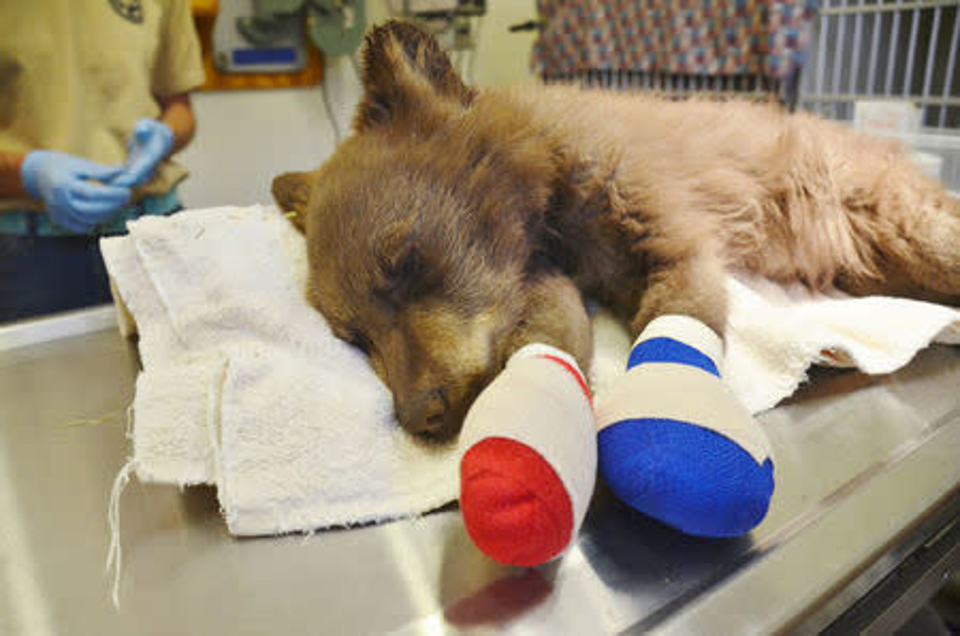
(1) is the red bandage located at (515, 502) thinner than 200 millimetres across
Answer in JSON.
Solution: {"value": true}
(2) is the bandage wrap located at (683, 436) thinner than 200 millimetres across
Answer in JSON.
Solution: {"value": true}
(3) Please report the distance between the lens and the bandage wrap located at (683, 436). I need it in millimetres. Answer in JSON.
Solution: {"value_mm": 623}
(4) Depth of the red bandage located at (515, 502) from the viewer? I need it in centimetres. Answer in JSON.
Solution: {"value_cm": 58.9}
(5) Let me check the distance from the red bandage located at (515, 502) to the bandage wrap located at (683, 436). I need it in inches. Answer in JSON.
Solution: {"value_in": 5.0}
